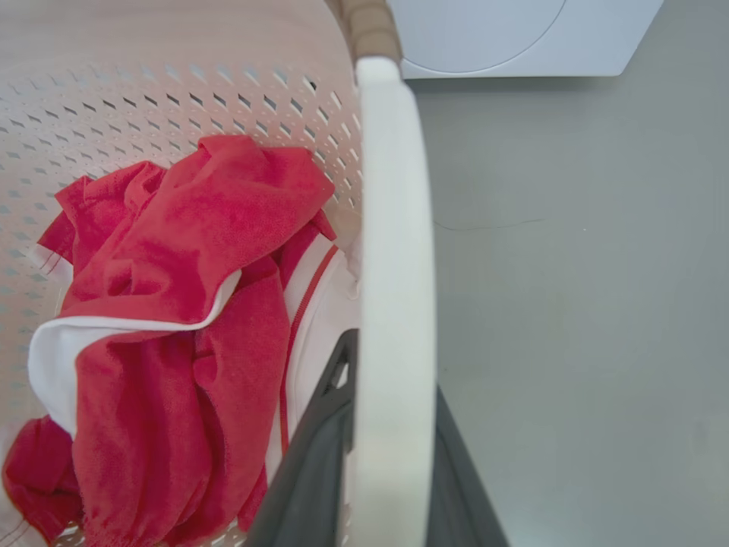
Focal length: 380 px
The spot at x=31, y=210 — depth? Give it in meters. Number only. 0.200
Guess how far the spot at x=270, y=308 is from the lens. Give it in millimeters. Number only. 134
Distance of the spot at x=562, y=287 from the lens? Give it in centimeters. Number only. 19.5
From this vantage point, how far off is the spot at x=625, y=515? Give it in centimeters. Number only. 17.3
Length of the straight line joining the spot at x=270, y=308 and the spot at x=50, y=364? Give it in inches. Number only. 2.8
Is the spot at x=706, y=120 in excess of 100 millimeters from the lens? yes
